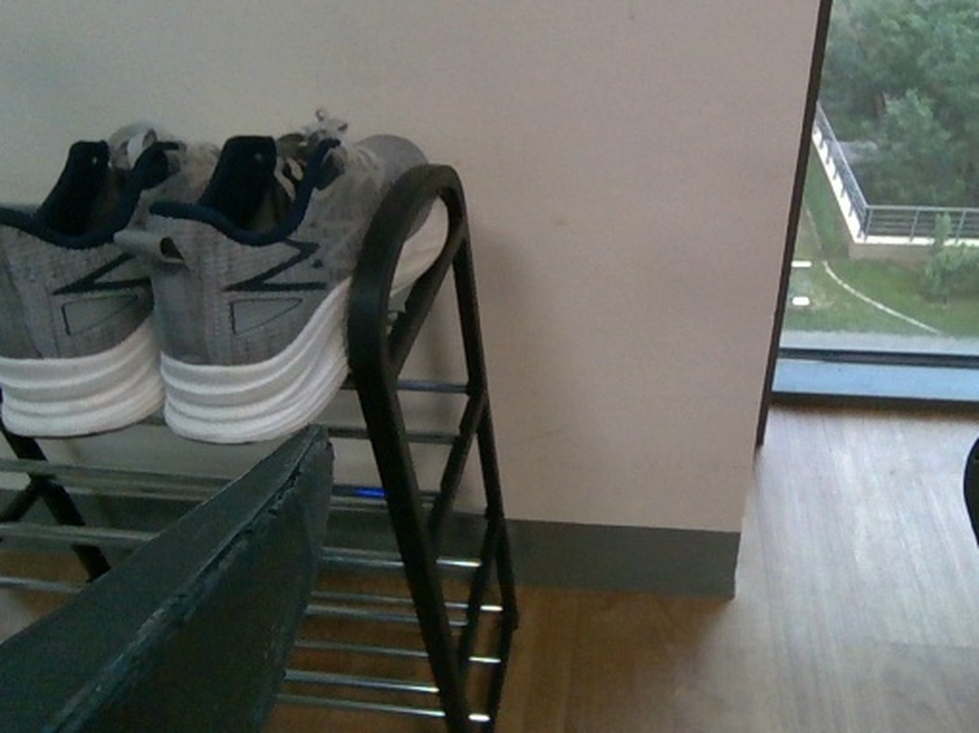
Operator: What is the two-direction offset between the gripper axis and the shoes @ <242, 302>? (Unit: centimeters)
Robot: 16.6 to the left / 11.3 down
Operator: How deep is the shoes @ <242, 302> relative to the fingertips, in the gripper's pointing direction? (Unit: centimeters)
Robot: 22.0
